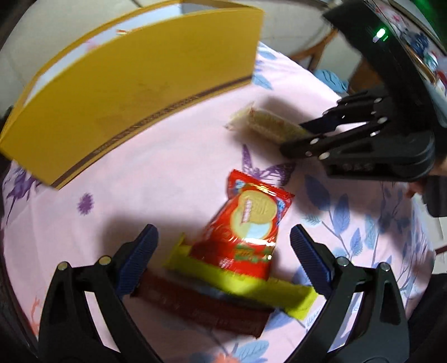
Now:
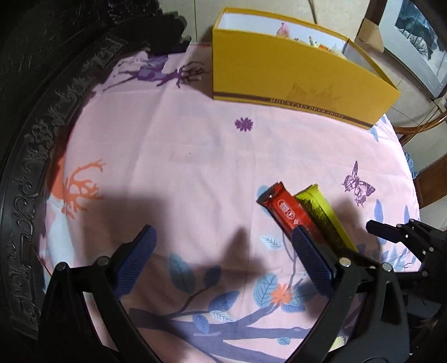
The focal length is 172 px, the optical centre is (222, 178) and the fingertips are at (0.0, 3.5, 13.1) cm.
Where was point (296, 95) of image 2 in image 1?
[112, 126]
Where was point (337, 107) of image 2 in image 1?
[177, 95]
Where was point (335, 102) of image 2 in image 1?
[167, 93]
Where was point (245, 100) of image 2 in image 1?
[77, 172]
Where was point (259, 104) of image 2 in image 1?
[91, 165]
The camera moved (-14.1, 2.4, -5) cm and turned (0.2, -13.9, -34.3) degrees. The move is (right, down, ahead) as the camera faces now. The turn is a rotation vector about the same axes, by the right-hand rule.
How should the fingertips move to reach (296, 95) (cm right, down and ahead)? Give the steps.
Match in image 1: (112, 126)
Lens distortion: too large to triangulate
Depth ~ 22.0 cm
Right of the camera ~ 11.0 cm
Down from the camera ~ -12.5 cm
From the fingertips = (right, down, depth) - fingertips = (11.0, -12.5, 22.0) - (0.0, 3.5, 13.1) = (11.0, -16.0, 8.9) cm
Would the fingertips close on that exact spot? no
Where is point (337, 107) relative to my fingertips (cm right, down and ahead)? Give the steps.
Match in image 1: (177, 95)
Lens distortion: too large to triangulate
Depth ~ 22.3 cm
Right of the camera ~ 19.2 cm
Down from the camera ~ -11.8 cm
From the fingertips = (right, down, depth) - fingertips = (19.2, -11.8, 22.3) - (0.0, 3.5, 13.1) = (19.2, -15.3, 9.2) cm
Would the fingertips close on that exact spot? no
